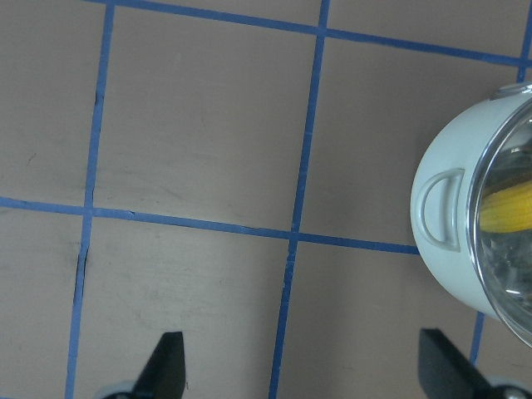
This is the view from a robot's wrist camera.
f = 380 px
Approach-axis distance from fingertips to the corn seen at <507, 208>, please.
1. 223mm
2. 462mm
1
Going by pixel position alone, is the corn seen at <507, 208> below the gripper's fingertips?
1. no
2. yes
1
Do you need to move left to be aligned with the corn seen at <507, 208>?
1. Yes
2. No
2
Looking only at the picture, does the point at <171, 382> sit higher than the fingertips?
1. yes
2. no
2
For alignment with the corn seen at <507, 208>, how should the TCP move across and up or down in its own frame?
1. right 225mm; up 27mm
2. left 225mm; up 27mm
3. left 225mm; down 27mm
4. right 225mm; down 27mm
1
